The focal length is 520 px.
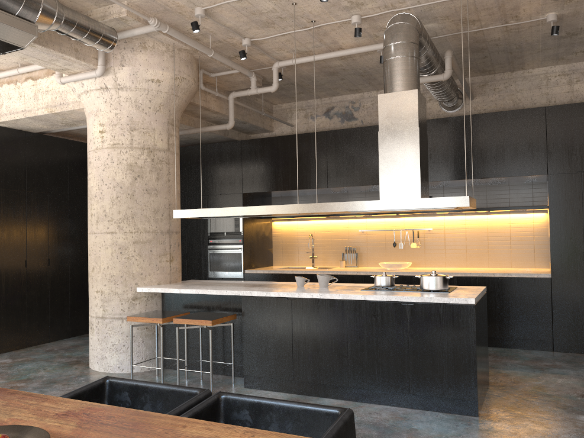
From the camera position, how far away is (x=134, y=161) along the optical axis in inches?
231

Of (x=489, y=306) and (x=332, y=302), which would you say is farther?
(x=489, y=306)

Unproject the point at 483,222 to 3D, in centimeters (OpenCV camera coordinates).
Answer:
(282, 5, 776)

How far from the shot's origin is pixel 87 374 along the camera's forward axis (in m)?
5.76

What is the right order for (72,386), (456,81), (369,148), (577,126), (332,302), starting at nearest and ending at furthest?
(332,302)
(72,386)
(577,126)
(369,148)
(456,81)

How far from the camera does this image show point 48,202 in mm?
7634

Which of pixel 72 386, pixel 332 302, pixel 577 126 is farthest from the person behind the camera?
pixel 577 126

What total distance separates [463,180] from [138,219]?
13.9 ft

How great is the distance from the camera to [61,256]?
7.80 metres

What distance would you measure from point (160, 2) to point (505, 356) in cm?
546

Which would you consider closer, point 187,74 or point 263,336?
point 263,336

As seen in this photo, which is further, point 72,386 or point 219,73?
point 219,73

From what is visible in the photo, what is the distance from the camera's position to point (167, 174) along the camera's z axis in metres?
6.12

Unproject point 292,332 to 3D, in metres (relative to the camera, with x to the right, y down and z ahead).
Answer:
(0.00, 1.07, 4.91)

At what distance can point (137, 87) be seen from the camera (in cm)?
581

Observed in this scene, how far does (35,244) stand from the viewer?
7.40m

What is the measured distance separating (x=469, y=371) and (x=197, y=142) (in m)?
6.45

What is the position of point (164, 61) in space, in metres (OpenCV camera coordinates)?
(-1.42, -1.75, 5.85)

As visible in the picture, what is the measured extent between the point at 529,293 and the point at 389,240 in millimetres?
2353

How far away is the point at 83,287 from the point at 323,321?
16.1 feet

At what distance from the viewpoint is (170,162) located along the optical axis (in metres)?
6.18

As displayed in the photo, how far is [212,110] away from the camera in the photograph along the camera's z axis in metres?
7.61

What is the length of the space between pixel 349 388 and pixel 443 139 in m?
3.81
